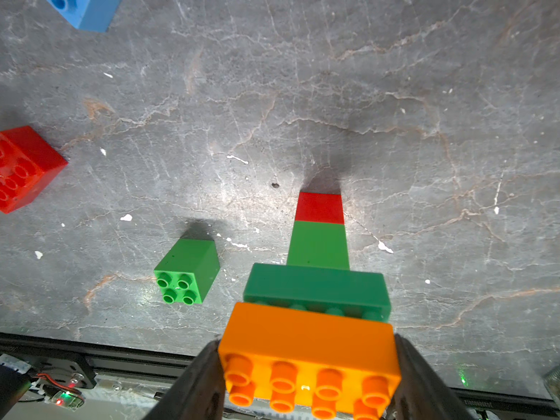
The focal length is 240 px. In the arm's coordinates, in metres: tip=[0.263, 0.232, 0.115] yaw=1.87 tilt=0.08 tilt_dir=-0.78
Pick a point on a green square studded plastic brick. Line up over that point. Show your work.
Green square studded plastic brick: pixel (187, 270)
Where the gripper would land: (310, 352)
Gap right in the picture ≈ -0.097 m
Gap up in the picture ≈ -0.031 m, ignoring height (the point only appears above the landing spot because of the viewpoint)
Picture right, in the arm's axes = (cos(yaw), sin(yaw)) = (cos(1.87), sin(1.87)) = (-0.295, 0.956)
Picture up, in the arm's axes = (-sin(yaw), cos(yaw)) = (-0.956, -0.295)
Move = gap right × picture right + gap up × picture up = -0.097 × (-0.295, 0.956) + (-0.031) × (-0.956, -0.295) = (0.058, -0.084) m
New position = tip + move = (0.263, 0.232) + (0.058, -0.084) = (0.321, 0.148) m
Length of the move = √(0.058² + (-0.084)²) = 0.102 m
Lined up to begin with (within 0.02 m)? 0.102 ≥ 0.02, so no
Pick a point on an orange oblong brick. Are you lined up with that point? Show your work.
Orange oblong brick: pixel (326, 345)
Where the gripper would land: (310, 352)
Gap right in the picture ≈ 0.006 m
Gap up in the picture ≈ 0.011 m
Picture right, in the arm's axes = (cos(yaw), sin(yaw)) = (cos(1.87), sin(1.87)) = (-0.295, 0.956)
Picture up, in the arm's axes = (-sin(yaw), cos(yaw)) = (-0.956, -0.295)
Move = gap right × picture right + gap up × picture up = 0.006 × (-0.295, 0.956) + 0.011 × (-0.956, -0.295) = (-0.012, 0.002) m
New position = tip + move = (0.263, 0.232) + (-0.012, 0.002) = (0.251, 0.234) m
Length of the move = √((-0.012)² + 0.002²) = 0.012 m
Lined up (within 0.02 m)? 0.012 < 0.02, so yes
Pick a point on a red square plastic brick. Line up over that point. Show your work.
Red square plastic brick: pixel (319, 207)
Where the gripper would land: (310, 352)
Gap right in the picture ≈ 0.000 m
Gap up in the picture ≈ 0.015 m
Picture right, in the arm's axes = (cos(yaw), sin(yaw)) = (cos(1.87), sin(1.87)) = (-0.295, 0.956)
Picture up, in the arm's axes = (-sin(yaw), cos(yaw)) = (-0.956, -0.295)
Move = gap right × picture right + gap up × picture up = 0.000 × (-0.295, 0.956) + 0.015 × (-0.956, -0.295) = (-0.014, -0.004) m
New position = tip + move = (0.263, 0.232) + (-0.014, -0.004) = (0.249, 0.228) m
Length of the move = √((-0.014)² + (-0.004)²) = 0.015 m
Lined up to begin with (within 0.02 m)? 0.015 < 0.02, so yes
